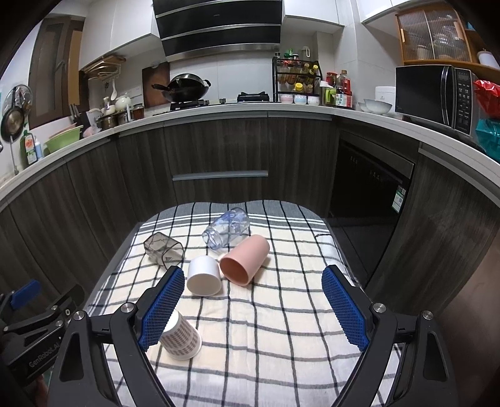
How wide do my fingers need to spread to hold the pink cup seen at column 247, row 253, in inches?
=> 2.7 in
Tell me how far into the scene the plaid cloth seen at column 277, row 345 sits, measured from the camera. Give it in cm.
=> 27.4 cm
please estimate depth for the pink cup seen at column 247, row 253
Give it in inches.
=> 15.2 in
